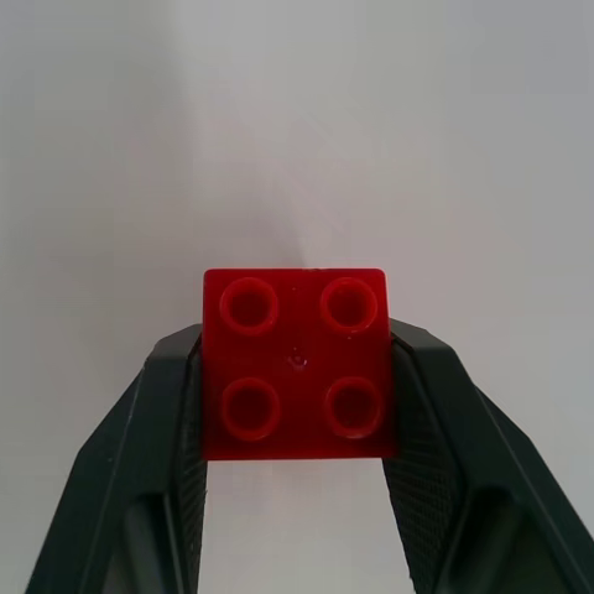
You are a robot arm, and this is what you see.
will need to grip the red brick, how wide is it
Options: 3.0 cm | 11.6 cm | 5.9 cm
3.0 cm
